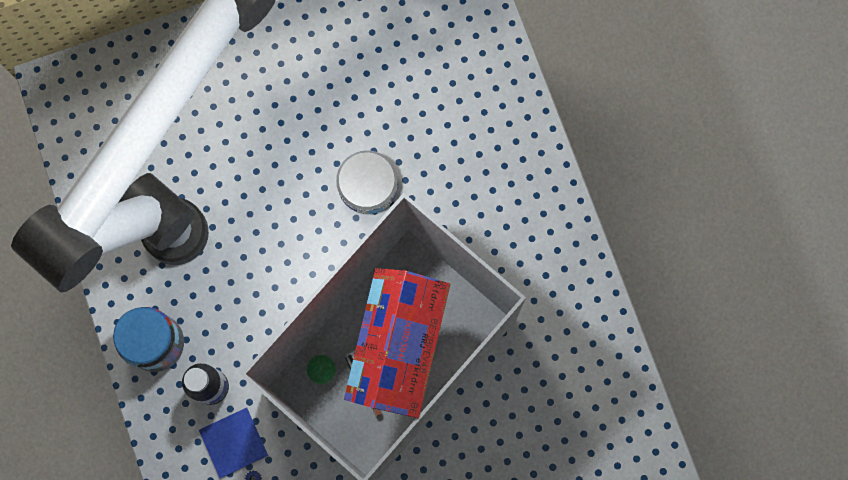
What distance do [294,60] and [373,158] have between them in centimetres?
19.6

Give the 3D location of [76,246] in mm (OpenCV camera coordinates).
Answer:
(-392, 7, 1559)

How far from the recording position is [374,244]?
178.5 centimetres

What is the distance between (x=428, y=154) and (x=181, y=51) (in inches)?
16.56

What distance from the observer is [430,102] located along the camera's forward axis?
6.458 feet

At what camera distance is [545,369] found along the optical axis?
1.90 meters

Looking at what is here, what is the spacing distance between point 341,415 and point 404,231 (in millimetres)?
267

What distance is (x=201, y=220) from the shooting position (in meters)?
1.91

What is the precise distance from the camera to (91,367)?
254.9 centimetres

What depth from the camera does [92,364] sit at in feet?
8.37

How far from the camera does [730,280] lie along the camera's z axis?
2.56 metres

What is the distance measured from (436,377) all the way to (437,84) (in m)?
0.42

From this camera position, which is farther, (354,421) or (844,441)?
(844,441)

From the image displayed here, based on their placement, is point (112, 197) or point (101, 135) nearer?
point (112, 197)

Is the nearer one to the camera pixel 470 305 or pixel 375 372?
pixel 375 372

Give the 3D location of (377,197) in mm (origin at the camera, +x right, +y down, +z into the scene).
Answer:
(-64, -59, 1908)

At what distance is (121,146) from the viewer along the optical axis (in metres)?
1.62
